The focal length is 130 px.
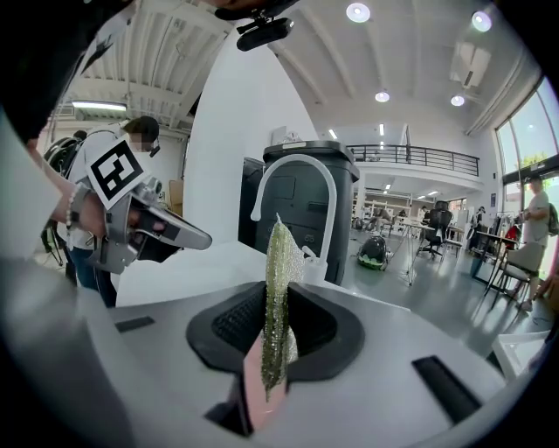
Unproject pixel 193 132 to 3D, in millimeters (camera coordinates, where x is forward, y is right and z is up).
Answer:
(516, -427, 431)

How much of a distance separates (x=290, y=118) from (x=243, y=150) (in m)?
2.14

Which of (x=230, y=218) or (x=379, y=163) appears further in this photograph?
(x=379, y=163)

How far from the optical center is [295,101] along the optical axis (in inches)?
83.93

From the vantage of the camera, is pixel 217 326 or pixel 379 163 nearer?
pixel 217 326

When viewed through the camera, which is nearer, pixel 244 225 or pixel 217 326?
pixel 217 326

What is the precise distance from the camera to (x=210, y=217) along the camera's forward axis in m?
0.56

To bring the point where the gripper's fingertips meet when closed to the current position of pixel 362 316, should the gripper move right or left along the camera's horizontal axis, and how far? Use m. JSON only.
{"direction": "right", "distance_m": 0.050}

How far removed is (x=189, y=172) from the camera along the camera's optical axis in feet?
1.64

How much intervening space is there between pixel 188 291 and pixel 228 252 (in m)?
0.26

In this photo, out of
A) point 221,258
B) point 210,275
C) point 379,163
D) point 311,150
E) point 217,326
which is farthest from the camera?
point 379,163

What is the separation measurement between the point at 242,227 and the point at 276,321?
3.069 feet

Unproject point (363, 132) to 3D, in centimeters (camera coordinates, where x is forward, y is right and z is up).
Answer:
(405.3, 328.1, 336.7)

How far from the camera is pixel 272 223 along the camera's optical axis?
0.76 meters

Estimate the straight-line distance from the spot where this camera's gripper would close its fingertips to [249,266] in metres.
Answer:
0.38

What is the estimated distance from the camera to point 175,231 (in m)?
0.14

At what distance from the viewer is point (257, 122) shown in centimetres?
162.3

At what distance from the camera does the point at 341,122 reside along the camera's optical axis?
413.7cm

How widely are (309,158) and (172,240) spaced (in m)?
0.29

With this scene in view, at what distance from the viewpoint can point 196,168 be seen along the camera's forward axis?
1.541 feet

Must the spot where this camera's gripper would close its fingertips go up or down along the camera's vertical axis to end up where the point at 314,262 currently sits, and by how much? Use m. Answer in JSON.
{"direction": "down", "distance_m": 0.045}

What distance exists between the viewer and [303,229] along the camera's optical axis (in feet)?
2.18

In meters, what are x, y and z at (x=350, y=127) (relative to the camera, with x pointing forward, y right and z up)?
(4.180, 2.801, 3.607)

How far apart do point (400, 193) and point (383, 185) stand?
78.4 centimetres

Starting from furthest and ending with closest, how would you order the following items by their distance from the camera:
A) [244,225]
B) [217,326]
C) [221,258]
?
[244,225]
[221,258]
[217,326]

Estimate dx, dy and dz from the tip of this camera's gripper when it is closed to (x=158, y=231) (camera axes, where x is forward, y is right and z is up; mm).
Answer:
(26, -147, 38)

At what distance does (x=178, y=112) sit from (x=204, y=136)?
280.2cm
